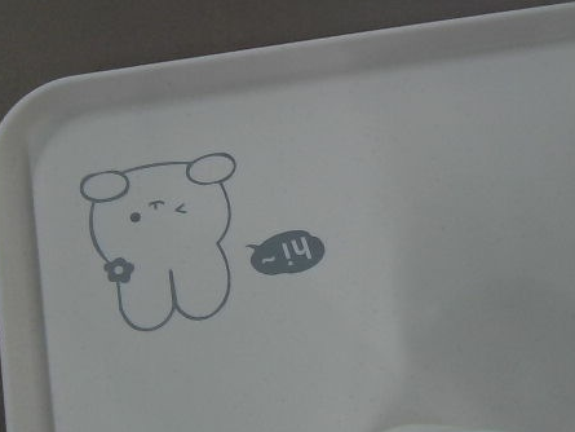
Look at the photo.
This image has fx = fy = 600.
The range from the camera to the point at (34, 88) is 24.7 cm.
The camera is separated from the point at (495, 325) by 22.7 cm.
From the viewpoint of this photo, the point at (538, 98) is 24.4 cm away.
